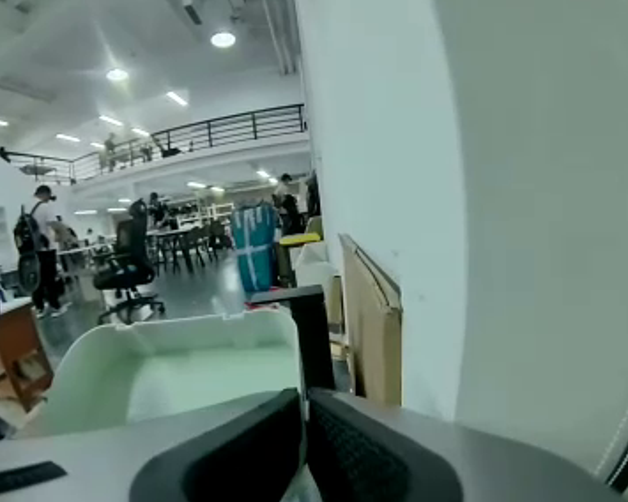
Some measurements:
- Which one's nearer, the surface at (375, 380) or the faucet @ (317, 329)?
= surface at (375, 380)
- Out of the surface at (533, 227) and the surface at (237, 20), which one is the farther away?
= surface at (237, 20)
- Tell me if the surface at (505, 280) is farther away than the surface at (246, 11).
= No.
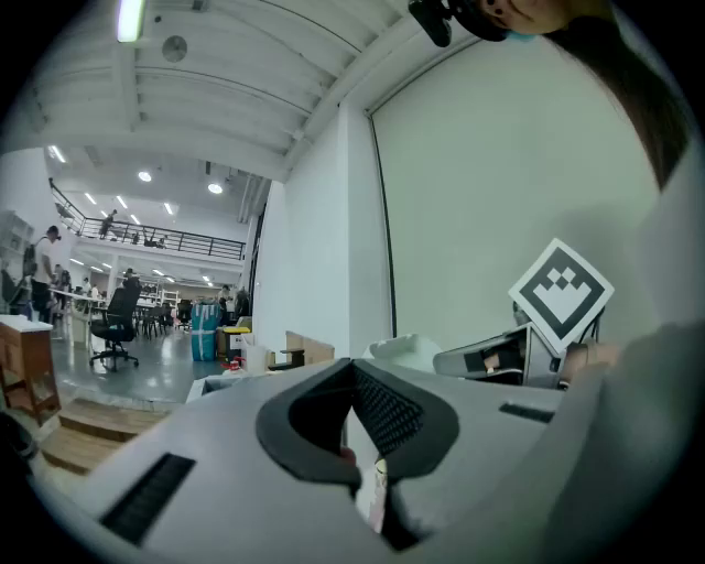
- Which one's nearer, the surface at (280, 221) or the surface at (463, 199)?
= surface at (463, 199)
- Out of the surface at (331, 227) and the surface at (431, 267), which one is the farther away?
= surface at (331, 227)
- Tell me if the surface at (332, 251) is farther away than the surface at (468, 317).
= Yes.
